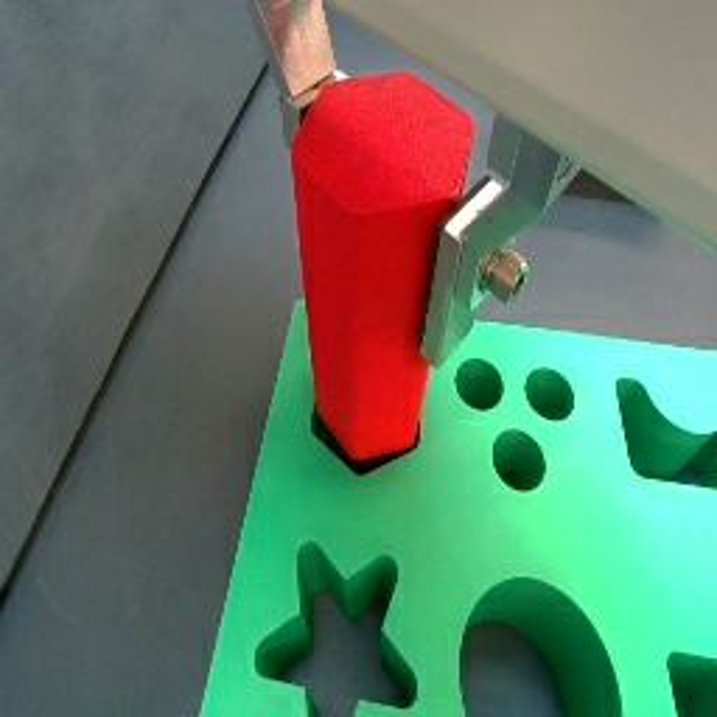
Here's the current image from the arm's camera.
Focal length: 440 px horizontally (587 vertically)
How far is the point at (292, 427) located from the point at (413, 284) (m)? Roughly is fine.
approx 0.09 m
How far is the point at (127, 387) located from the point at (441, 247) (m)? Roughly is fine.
approx 0.23 m
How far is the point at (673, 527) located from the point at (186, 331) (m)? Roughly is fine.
approx 0.27 m
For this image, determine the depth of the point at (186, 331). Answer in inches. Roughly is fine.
Close to 11 in.
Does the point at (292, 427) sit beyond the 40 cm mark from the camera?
No
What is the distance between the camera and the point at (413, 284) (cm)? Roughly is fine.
About 12 cm.
